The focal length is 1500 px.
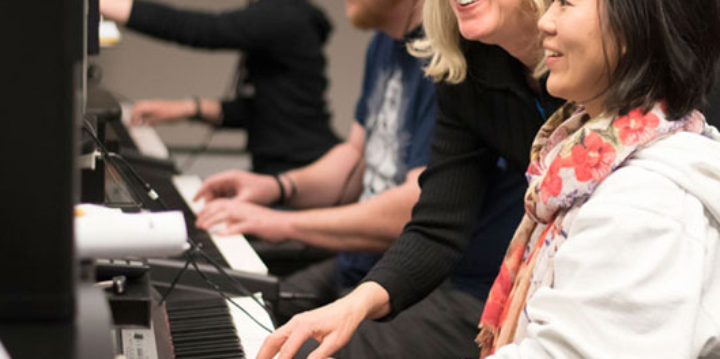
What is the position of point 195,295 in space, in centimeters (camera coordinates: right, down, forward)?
(-22, 16, 211)

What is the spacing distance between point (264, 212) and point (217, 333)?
637mm

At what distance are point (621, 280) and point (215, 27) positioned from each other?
7.31 ft

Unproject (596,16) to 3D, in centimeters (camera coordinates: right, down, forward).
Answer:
(24, -16, 149)

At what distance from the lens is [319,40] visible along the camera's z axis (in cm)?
355

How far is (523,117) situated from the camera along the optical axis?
77.8 inches

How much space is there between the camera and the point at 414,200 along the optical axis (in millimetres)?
2579

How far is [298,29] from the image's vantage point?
3483mm

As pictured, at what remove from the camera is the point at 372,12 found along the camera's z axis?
2878mm

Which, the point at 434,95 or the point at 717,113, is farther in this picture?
the point at 434,95

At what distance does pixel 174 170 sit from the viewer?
3576mm

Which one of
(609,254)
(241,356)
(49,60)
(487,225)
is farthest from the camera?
(487,225)

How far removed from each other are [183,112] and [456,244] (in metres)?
2.03

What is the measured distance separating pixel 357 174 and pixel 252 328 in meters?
1.27

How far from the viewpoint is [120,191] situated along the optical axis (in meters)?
2.58

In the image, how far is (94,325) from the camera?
100cm

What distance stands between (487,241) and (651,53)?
2.67ft

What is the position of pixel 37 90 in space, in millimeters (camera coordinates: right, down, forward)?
(-210, -58, 1011)

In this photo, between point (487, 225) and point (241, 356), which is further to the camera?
point (487, 225)

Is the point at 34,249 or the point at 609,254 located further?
the point at 609,254

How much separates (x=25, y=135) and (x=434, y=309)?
4.39 ft

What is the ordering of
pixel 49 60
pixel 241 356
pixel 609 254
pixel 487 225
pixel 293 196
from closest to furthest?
pixel 49 60 → pixel 609 254 → pixel 241 356 → pixel 487 225 → pixel 293 196

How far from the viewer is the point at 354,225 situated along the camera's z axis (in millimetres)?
2605
